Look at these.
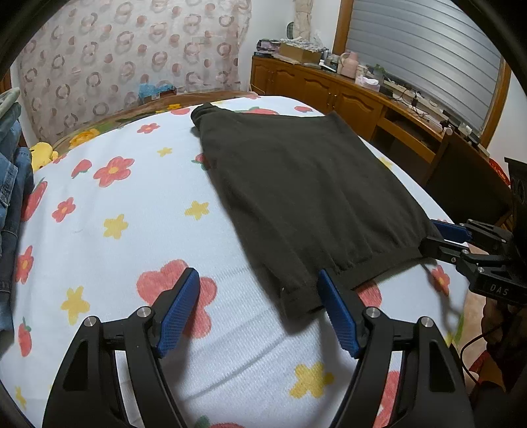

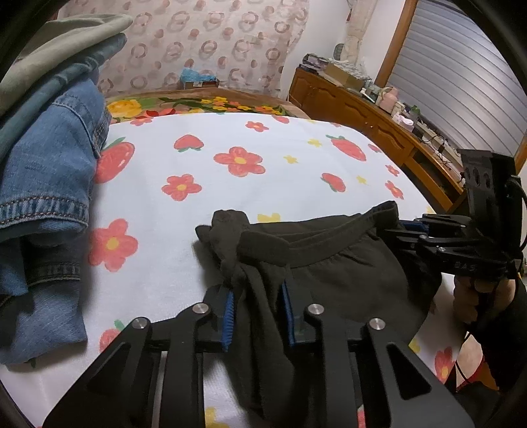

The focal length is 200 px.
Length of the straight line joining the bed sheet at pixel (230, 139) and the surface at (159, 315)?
21.3cm.
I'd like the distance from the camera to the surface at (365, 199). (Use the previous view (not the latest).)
17.0cm.
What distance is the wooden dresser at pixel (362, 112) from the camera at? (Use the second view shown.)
123.8cm.
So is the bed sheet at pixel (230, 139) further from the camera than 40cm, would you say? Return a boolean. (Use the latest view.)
False
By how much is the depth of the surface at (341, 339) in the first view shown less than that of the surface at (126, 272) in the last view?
3.6cm.
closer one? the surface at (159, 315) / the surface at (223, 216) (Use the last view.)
The surface at (159, 315).
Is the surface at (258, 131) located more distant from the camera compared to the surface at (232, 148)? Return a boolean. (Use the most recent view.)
True
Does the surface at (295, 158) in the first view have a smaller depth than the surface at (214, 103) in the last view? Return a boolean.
True
